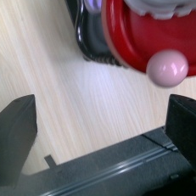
> Let me know the depth of the pink ball @ (167, 68). In millimetres, please.
~142 mm
> Quick check: the pink ball @ (167, 68) wider than 50 mm? Reply YES or NO.
NO
